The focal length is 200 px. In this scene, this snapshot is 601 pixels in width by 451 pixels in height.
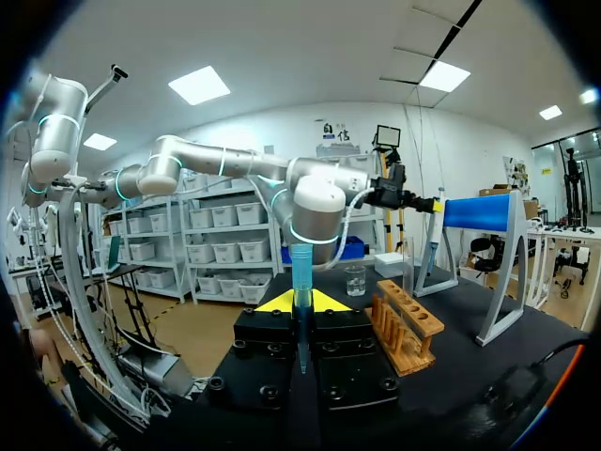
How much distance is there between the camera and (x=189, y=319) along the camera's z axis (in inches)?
66.87

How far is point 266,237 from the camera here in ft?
8.183

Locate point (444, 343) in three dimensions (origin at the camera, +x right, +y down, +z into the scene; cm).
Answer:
(26.3, 23.3, 24.6)

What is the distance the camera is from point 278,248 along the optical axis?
6.721 ft

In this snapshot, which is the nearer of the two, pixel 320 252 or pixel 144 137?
pixel 320 252

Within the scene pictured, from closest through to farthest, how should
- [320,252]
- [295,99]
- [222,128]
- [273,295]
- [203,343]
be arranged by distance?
[320,252], [273,295], [203,343], [295,99], [222,128]

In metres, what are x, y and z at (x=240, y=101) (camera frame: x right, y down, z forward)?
(-0.881, -1.632, 2.288)

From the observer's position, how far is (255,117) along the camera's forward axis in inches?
102.30

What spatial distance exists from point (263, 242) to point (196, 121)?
225.9cm

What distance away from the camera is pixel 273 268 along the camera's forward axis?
2.054 metres

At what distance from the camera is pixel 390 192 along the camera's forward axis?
1.355 ft

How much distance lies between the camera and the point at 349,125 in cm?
252.1

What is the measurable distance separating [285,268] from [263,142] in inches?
67.61

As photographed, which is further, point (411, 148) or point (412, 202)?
point (411, 148)

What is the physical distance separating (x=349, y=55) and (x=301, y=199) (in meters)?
2.127

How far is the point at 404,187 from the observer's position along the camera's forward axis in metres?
2.487

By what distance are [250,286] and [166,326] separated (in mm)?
1084

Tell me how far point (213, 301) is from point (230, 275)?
44.0cm

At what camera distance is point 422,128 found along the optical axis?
245.0 centimetres

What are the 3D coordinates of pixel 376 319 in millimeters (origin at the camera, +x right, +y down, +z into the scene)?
(156, 220, 373)

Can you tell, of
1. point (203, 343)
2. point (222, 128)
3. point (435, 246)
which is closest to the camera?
point (435, 246)

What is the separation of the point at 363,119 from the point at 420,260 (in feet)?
7.974

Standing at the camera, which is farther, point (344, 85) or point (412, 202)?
point (344, 85)
